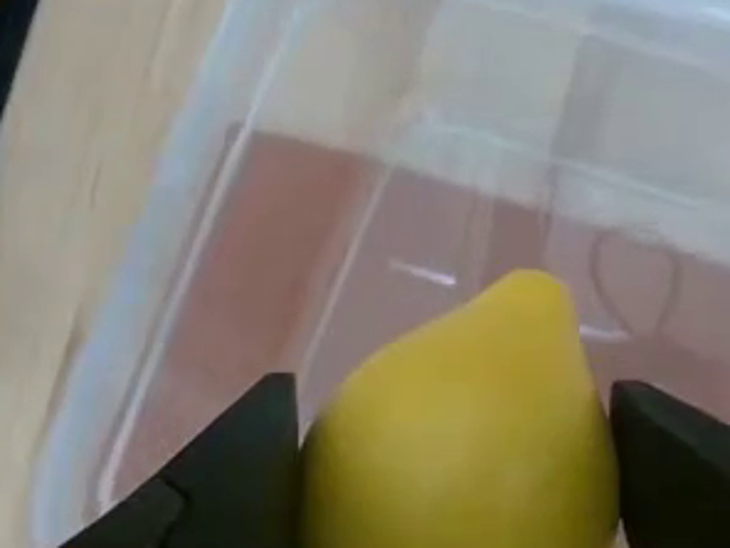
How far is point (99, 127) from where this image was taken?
279 millimetres

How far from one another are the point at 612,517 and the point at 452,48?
168 mm

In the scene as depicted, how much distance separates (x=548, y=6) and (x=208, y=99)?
112mm

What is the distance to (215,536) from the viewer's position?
0.214 feet

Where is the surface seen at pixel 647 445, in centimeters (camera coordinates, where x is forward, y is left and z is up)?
(9.3, -3.3, -2.0)

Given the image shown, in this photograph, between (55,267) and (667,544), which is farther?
(55,267)

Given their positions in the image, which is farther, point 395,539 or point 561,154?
point 561,154

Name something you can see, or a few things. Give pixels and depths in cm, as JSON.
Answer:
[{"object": "yellow lemon", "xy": [457, 485], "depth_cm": 8.8}]

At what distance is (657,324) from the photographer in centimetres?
20.5

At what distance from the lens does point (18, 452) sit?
0.27 metres

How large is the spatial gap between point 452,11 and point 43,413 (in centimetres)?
18.6

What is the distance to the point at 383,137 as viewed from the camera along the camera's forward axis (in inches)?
9.41

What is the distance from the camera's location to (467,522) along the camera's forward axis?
0.09 m

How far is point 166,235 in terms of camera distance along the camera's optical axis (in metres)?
0.26

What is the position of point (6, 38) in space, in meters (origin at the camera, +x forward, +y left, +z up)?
(0.297, 0.132, 0.087)

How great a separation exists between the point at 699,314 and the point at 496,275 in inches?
2.10

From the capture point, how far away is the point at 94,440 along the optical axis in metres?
0.26

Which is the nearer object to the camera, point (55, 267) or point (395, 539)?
point (395, 539)
